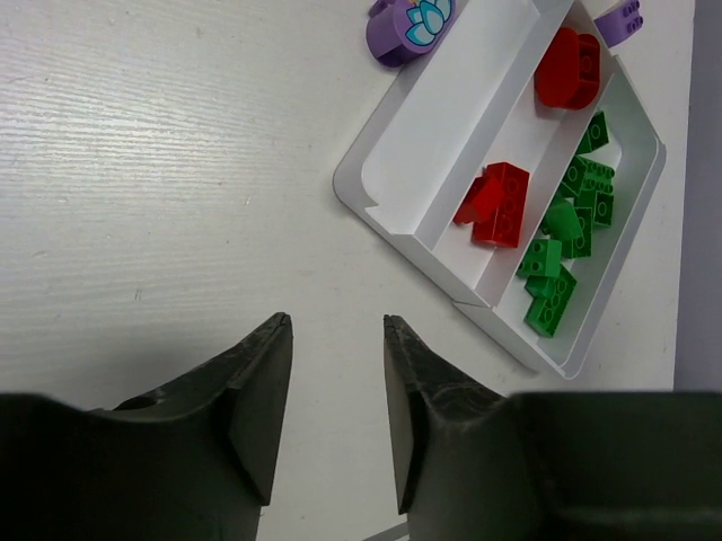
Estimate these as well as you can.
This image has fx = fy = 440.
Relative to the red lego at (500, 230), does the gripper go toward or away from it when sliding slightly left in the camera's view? away from
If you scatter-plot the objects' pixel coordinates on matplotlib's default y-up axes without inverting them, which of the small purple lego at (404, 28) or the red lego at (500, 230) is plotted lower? the small purple lego
